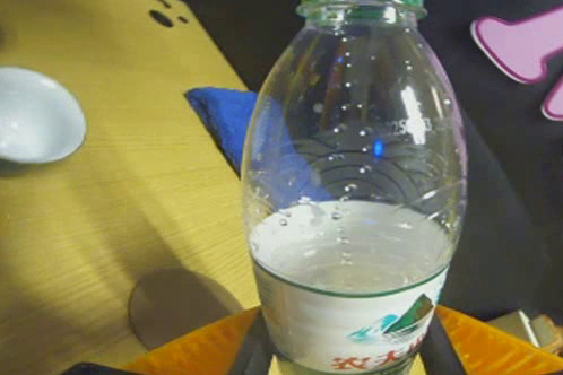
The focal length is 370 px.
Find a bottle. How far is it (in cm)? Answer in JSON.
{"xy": [356, 162], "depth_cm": 8.5}
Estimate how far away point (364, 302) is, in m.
0.098
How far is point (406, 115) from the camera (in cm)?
8.4
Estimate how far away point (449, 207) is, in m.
0.096
